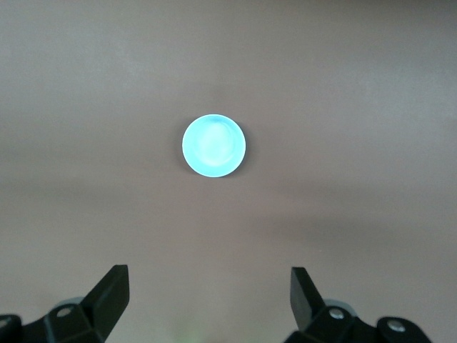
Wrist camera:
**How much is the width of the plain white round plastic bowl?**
4.8 in.

